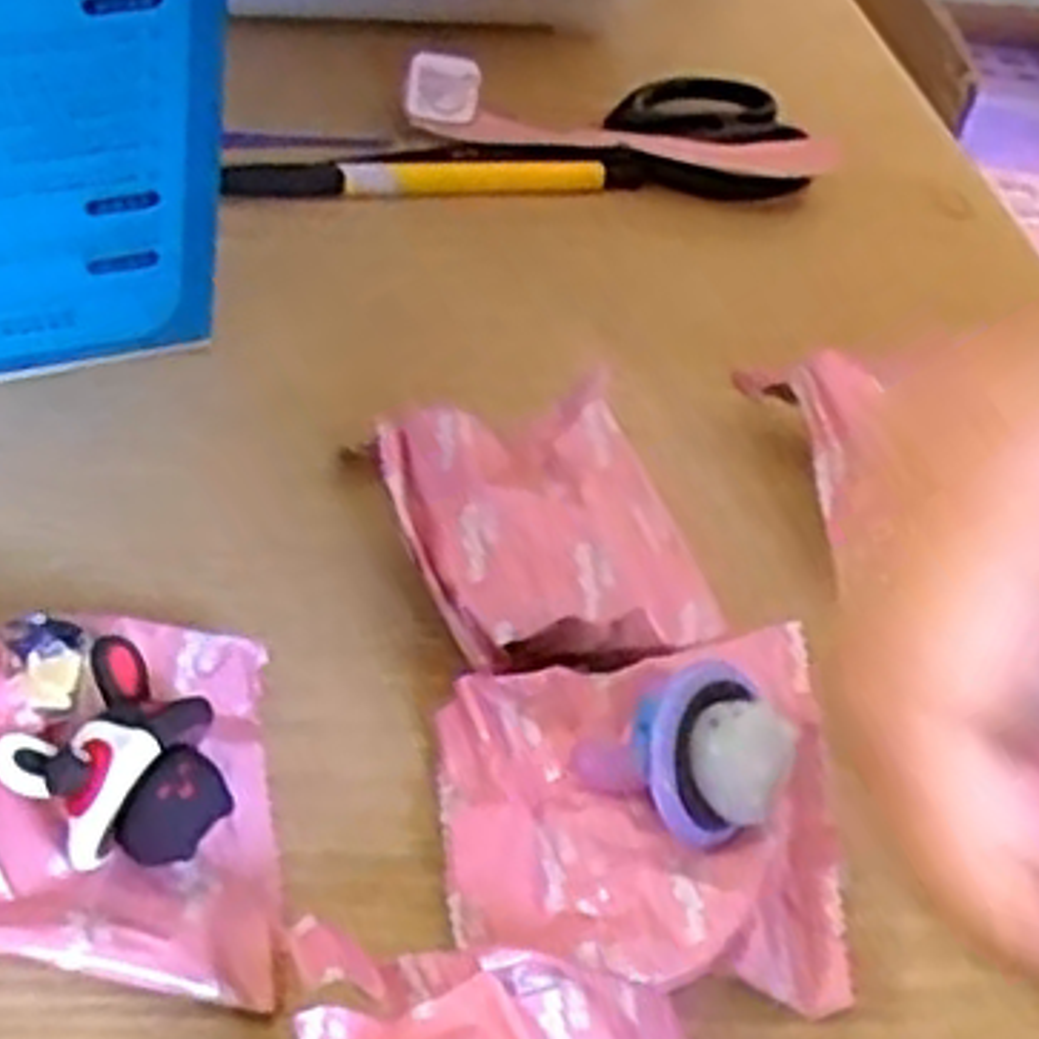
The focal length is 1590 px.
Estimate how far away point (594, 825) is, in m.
0.273
